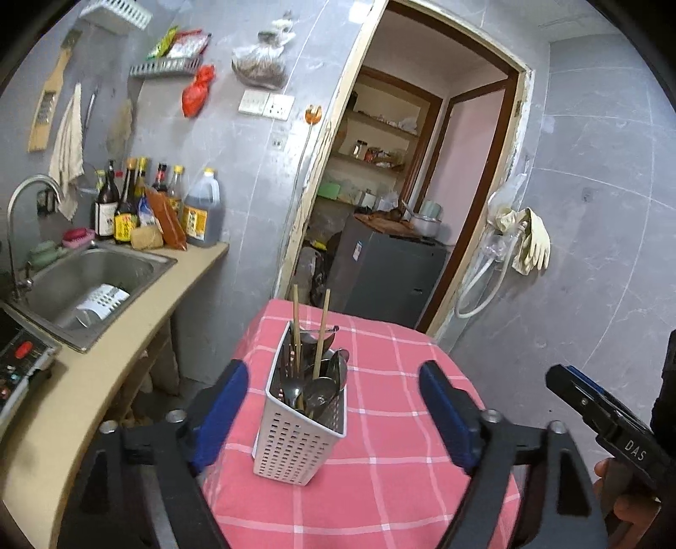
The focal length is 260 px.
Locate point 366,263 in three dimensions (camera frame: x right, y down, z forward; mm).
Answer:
(167, -158, 1314)

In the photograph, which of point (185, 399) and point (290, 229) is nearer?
point (290, 229)

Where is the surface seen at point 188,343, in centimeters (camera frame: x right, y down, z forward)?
(-65.0, 21.8, 102.2)

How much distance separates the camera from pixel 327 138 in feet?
2.409

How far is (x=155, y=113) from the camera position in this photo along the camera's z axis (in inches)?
23.22

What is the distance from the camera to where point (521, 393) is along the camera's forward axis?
68.4 centimetres

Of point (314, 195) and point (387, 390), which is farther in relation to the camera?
point (314, 195)

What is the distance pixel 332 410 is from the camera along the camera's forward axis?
238 millimetres

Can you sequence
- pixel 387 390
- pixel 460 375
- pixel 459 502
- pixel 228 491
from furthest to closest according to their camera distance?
pixel 460 375, pixel 387 390, pixel 459 502, pixel 228 491

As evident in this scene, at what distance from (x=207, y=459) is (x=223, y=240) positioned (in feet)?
2.908

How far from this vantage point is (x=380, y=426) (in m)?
0.381

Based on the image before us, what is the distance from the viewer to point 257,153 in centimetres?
72.5

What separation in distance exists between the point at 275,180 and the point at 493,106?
4.570 ft

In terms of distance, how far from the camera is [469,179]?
1.285 metres

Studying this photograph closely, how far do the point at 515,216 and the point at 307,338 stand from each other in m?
0.934

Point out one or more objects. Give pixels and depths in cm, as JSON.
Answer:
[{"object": "white perforated utensil caddy", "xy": [300, 435], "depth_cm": 20.2}, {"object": "worktop", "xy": [380, 465], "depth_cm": 30.4}]

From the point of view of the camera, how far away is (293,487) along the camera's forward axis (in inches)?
9.78

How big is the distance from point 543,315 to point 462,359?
1.488ft
